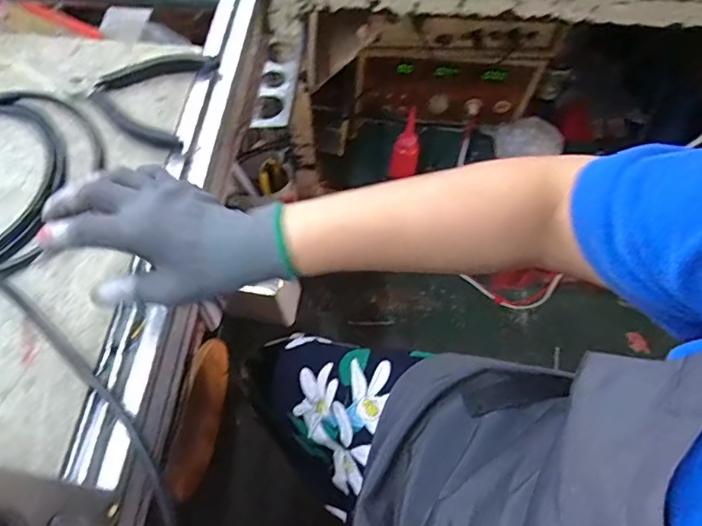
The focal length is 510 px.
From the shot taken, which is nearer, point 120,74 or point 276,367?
point 120,74

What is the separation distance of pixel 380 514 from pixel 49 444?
273mm

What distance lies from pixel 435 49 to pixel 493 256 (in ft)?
2.171

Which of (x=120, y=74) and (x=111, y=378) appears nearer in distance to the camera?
(x=111, y=378)

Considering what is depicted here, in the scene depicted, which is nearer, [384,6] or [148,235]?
[148,235]

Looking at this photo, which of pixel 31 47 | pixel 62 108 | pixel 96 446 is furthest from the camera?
pixel 31 47

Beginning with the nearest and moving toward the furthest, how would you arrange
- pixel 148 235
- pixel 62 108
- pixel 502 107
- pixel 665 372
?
pixel 665 372 < pixel 148 235 < pixel 62 108 < pixel 502 107

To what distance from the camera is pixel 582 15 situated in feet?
2.011

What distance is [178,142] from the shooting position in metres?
0.471

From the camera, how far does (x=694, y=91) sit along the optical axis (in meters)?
0.862

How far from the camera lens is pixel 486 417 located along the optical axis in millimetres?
451

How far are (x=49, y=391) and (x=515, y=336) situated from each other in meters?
1.015

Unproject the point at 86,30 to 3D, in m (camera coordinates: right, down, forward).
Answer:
(-0.420, -0.369, 0.775)

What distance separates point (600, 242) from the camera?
11.60 inches

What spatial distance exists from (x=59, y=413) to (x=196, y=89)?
333mm

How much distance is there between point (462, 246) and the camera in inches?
14.02

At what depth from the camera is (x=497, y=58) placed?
0.904 m

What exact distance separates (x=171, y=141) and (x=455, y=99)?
66.1 centimetres

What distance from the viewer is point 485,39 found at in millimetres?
855

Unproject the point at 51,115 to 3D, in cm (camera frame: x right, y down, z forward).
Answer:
(-30.3, -15.0, 49.1)

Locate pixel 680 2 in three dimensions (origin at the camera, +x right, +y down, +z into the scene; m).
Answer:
(0.364, -0.290, 0.602)

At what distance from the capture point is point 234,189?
2.962 ft

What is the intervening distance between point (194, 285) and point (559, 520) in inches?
9.52
